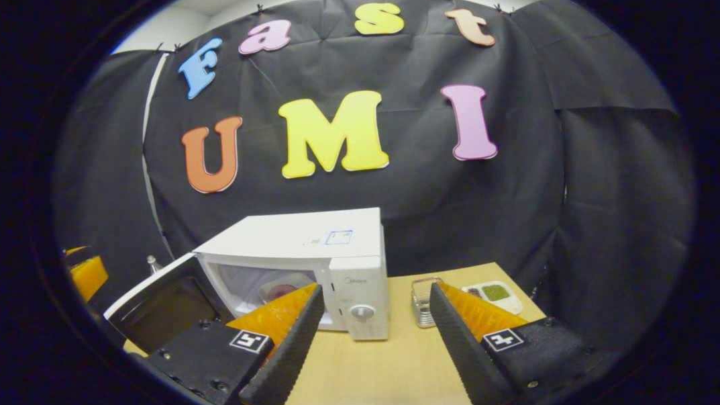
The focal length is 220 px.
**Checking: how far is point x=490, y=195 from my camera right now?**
Approximately 63.6 centimetres.

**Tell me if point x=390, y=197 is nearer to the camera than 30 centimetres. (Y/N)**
N

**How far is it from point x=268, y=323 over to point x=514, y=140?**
That's roughly 81.8 centimetres.

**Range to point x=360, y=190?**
Looks like 68.8 centimetres.

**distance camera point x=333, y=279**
I'd estimate 30.8 centimetres.

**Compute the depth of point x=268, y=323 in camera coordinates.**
It's roughly 8.6 centimetres from the lens.

